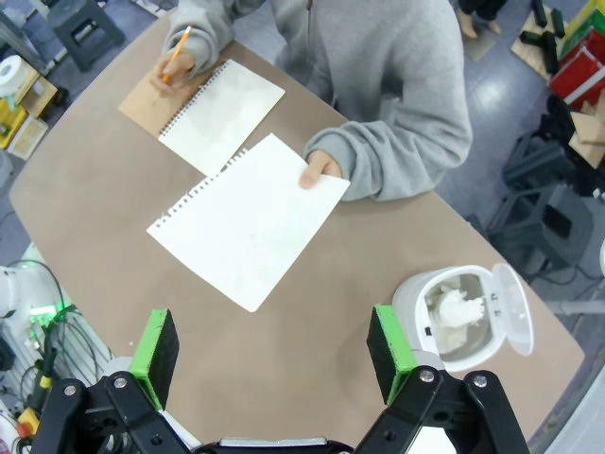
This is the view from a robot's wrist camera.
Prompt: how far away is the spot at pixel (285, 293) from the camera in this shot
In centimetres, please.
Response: Approximately 54.3 cm.

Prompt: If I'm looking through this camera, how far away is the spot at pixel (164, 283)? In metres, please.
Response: Its depth is about 0.549 m.

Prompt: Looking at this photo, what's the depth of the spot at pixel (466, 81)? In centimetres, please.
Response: Around 158.2 cm.

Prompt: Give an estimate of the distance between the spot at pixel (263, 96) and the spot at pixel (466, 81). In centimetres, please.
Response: Roughly 149.0 cm.

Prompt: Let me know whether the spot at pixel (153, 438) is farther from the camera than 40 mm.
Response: Yes

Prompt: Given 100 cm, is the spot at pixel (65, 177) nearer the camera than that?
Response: Yes

